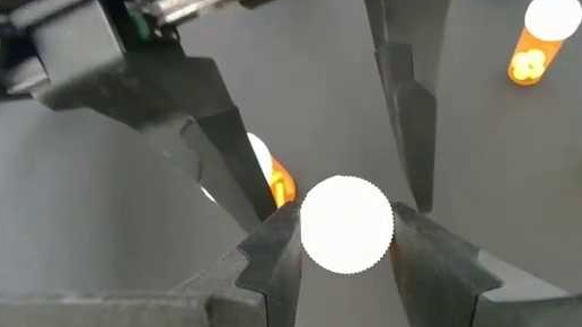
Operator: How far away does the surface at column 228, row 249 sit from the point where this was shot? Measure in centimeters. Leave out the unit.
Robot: 28.0
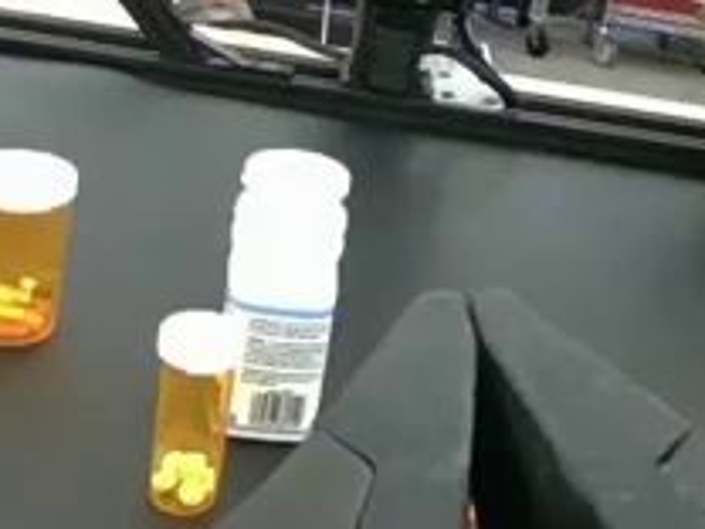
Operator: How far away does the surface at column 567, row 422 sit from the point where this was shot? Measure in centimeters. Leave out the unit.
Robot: 7.6
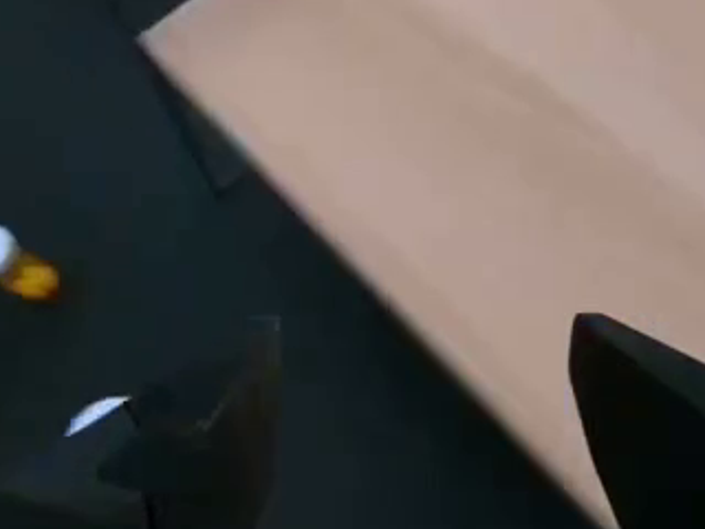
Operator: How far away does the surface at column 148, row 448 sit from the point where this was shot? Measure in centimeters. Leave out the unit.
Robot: 6.6
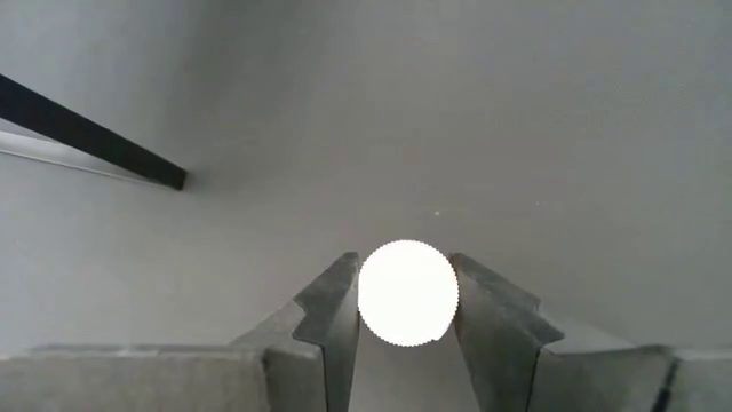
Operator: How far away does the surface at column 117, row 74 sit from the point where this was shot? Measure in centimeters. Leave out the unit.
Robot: 20.1
